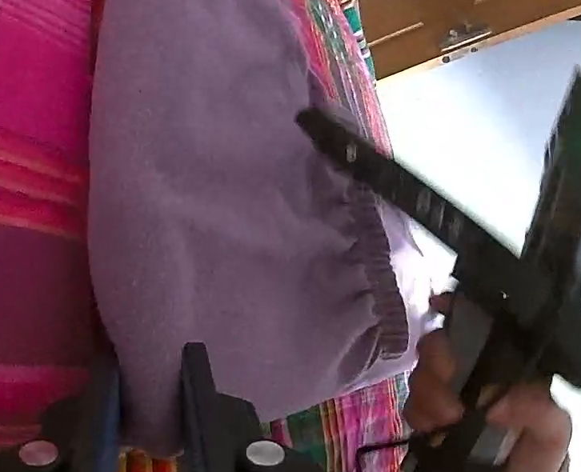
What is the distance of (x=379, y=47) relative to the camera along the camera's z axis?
1.583 m

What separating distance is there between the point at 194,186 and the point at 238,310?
0.043 meters

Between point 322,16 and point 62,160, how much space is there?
489 millimetres

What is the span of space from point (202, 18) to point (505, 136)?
162.1 centimetres

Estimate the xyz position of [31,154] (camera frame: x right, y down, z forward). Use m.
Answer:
(-0.073, -0.024, 0.125)

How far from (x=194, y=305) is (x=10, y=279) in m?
0.055

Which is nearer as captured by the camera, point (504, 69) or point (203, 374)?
point (203, 374)

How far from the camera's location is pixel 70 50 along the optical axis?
150mm

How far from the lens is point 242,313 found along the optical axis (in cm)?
16.3

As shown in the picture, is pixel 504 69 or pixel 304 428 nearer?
pixel 304 428

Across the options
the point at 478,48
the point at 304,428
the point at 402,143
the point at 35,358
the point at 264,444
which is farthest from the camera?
the point at 402,143

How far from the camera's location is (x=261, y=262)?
0.174m

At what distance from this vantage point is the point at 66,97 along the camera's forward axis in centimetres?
14.4

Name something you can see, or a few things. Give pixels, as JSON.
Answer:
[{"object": "elastic gathered hem", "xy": [381, 274]}]

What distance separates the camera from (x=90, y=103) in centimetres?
15.4

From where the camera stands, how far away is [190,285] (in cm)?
14.4

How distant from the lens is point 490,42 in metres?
1.413

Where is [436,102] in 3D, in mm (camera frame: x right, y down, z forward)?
(552, -466, 1693)
